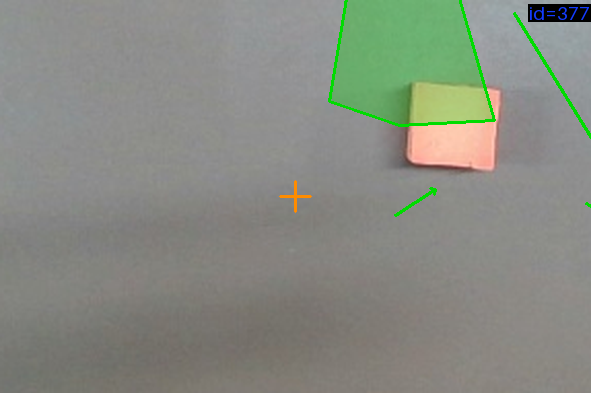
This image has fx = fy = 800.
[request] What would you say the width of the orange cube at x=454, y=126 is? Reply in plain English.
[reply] My estimate is 7.0 cm.
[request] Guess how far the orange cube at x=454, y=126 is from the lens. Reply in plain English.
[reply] I'd say 59.1 cm.
